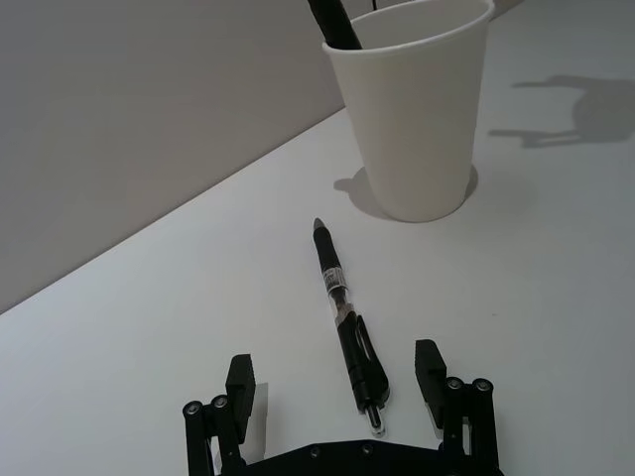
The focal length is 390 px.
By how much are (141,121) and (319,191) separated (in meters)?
0.15

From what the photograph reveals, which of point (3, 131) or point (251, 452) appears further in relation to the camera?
point (3, 131)

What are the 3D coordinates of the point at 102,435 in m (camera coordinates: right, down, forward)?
(-0.106, 0.099, 0.188)

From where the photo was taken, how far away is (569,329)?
176 millimetres

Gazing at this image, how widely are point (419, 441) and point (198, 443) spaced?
3.35 inches

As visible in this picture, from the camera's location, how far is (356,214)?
276 millimetres

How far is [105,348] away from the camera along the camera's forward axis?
230 mm

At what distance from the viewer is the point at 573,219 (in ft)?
0.74

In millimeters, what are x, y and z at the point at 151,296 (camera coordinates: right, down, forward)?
(-111, 42, 256)

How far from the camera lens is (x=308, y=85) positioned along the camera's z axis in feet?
1.25

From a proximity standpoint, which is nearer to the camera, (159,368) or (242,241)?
(159,368)

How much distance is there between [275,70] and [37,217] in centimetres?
22.3

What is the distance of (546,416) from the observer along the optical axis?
5.95 inches

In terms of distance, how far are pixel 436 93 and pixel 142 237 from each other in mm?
240

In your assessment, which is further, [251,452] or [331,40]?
[331,40]

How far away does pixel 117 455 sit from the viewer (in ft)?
0.59

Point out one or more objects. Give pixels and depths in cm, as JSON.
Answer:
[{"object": "pen", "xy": [346, 317], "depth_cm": 19.9}, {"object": "cup", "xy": [417, 119], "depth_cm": 19.9}]

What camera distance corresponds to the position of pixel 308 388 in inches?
7.22
